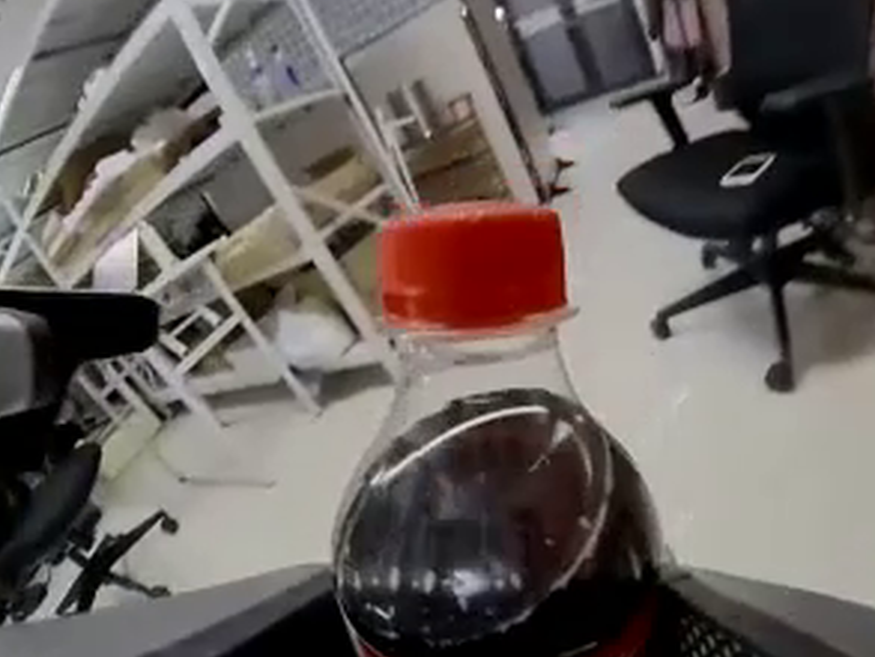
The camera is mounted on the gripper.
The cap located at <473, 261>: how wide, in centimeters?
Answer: 2.1 centimeters
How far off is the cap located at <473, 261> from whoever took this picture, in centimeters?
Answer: 7.5 centimeters
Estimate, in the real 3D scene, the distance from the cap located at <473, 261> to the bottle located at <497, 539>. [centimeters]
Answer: 4.9 centimeters
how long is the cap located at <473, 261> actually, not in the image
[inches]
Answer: 1.3 inches
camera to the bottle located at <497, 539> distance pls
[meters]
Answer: 0.075 meters
